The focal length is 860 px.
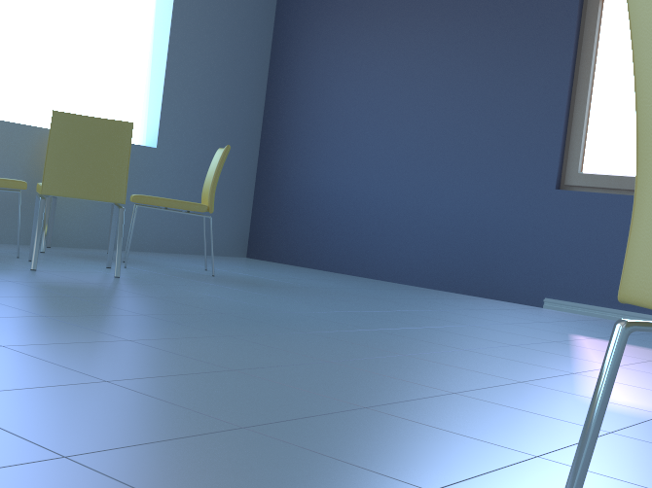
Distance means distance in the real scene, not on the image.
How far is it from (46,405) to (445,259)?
4231 millimetres

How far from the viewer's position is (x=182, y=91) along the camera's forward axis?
603 cm

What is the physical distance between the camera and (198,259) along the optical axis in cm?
585

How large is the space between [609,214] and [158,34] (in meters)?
3.24

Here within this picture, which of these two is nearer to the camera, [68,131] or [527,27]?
[68,131]

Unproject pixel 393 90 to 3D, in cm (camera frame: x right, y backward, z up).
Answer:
(46, -588, 105)

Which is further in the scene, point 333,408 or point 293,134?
point 293,134

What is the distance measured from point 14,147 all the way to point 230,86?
5.80ft

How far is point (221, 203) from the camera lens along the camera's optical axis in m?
6.42

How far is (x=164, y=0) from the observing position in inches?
234

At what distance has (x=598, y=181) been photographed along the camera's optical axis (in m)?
4.96

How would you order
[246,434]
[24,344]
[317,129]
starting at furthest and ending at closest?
[317,129]
[24,344]
[246,434]

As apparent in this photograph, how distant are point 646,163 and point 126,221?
5.26 m

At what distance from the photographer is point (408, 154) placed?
227 inches

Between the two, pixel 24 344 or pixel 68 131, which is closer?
pixel 24 344

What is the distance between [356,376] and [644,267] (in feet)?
4.64

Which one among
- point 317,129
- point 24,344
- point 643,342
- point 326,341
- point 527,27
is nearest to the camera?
point 24,344

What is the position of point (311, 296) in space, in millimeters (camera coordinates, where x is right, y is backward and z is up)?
(-66, -4133, -249)

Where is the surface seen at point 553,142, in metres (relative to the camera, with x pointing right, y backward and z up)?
(1.36, -5.11, 0.61)

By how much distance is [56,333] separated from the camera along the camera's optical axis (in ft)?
7.37

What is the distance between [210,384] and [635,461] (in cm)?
86

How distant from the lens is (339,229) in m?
6.12

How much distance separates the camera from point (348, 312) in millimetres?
3583
